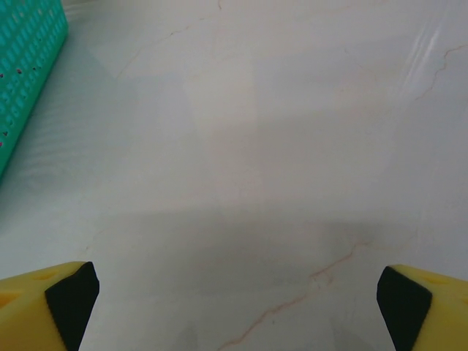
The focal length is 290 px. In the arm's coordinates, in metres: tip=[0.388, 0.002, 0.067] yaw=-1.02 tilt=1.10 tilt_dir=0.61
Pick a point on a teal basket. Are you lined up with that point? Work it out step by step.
Teal basket: pixel (33, 25)
Where the gripper would land if lowered straight down: (249, 312)
Gap right in the image ≈ -0.173 m
Gap up in the image ≈ 0.217 m
Image right, in the arm's axes = (cos(yaw), sin(yaw)) = (cos(-1.02), sin(-1.02)) = (0.523, -0.852)
Image up, in the arm's axes = (-sin(yaw), cos(yaw)) = (0.852, 0.523)
Move = gap right × image right + gap up × image up = -0.173 × (0.523, -0.852) + 0.217 × (0.852, 0.523) = (0.094, 0.261) m
New position = tip + move = (0.388, 0.002) + (0.094, 0.261) = (0.482, 0.263) m
Distance to move = √(0.094² + 0.261²) = 0.277 m
Lined up (within 0.02 m)? 0.277 ≥ 0.02, so no
